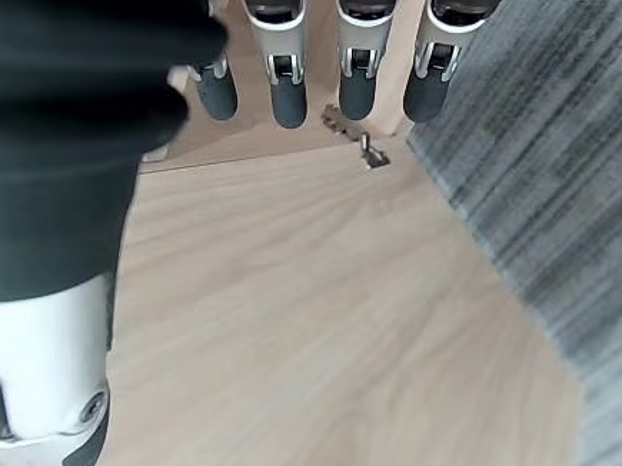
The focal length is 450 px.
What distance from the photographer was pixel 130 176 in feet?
0.19

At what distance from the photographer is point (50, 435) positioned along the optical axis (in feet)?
0.21

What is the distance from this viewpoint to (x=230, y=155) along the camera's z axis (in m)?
0.36

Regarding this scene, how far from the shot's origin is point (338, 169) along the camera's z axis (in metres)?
0.45

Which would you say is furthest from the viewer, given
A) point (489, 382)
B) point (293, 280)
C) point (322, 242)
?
point (489, 382)

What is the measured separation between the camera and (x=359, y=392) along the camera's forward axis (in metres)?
0.31

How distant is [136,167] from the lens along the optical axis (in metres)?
0.06

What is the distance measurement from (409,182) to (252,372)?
342mm

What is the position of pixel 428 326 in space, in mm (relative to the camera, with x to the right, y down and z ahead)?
(101, 81, 407)

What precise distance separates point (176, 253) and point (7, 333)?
0.22 m

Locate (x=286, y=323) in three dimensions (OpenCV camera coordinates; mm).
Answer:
(-17, 60, 301)

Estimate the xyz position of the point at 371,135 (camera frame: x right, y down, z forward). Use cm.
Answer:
(7.2, -11.8, 55.2)

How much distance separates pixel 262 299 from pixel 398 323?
0.14 m

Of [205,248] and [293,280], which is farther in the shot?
[293,280]

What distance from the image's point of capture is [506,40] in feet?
1.91

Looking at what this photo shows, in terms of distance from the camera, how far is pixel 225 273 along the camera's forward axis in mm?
288

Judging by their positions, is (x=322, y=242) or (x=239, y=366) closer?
(x=239, y=366)

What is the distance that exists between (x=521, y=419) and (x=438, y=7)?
0.41m

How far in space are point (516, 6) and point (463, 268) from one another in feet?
1.07

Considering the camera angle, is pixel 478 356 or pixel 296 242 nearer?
pixel 296 242

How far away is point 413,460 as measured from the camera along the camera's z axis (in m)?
0.31

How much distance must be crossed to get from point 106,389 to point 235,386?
0.624 ft

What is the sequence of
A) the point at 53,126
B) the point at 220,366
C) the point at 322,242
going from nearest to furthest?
the point at 53,126 < the point at 220,366 < the point at 322,242
